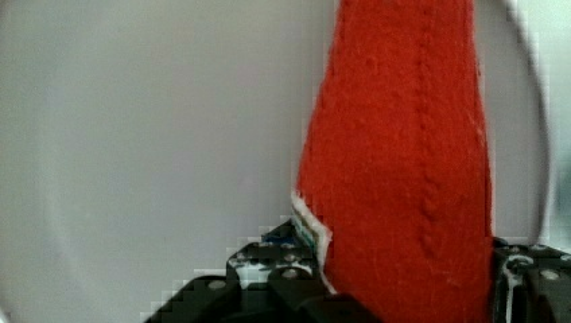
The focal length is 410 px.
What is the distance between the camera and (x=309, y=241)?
13.5cm

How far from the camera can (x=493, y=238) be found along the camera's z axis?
14.5cm

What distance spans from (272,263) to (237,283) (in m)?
0.014

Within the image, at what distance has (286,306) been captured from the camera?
3.67 inches

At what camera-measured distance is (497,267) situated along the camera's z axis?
13.9 cm

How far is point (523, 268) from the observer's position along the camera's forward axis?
124 millimetres

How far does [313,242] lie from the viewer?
0.134 m

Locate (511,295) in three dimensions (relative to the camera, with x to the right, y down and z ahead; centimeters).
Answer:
(6.8, 4.3, 13.0)

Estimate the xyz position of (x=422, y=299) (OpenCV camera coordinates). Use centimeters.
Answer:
(4.0, 4.3, 12.7)

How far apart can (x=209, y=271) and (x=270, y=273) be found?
8.1cm

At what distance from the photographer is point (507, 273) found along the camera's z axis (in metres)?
0.132

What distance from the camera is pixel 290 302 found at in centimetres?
9.3
